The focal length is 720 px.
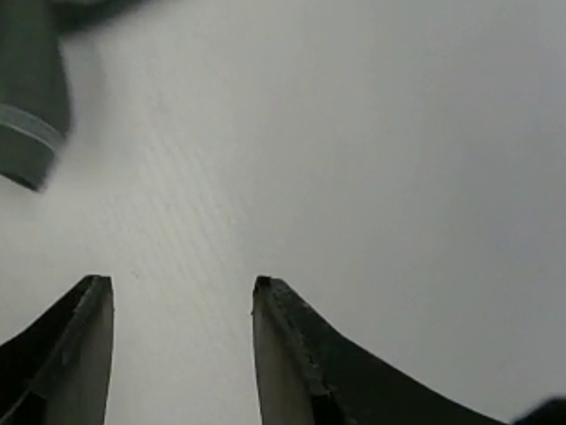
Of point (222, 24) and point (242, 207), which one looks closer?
point (222, 24)

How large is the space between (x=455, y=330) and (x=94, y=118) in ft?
0.583

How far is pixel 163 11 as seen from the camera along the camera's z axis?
0.237 meters

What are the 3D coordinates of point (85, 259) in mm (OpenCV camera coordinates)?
(-72, 17, 255)

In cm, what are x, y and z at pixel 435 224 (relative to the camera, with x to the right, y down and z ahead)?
(6.0, 0.5, 29.9)

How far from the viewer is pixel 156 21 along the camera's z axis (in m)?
0.237

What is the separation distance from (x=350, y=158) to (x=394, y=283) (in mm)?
58

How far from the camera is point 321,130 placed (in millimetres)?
270

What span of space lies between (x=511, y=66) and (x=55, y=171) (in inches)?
6.94

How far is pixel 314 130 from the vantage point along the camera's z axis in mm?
269

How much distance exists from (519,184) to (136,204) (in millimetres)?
156

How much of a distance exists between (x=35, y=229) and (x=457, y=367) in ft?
0.623

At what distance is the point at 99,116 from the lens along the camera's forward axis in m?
0.241

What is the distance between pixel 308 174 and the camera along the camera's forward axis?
0.274m

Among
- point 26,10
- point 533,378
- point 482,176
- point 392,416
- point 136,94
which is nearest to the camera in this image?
point 392,416

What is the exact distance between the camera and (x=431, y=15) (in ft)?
0.887

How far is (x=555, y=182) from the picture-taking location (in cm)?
31.2

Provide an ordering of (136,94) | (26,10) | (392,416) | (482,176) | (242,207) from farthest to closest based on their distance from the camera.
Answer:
(482,176)
(242,207)
(136,94)
(26,10)
(392,416)

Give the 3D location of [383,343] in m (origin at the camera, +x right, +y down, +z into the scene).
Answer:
(0.041, 0.054, 0.310)

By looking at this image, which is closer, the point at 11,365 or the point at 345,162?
the point at 11,365

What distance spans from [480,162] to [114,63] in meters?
0.150

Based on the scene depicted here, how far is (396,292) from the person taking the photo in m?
0.304
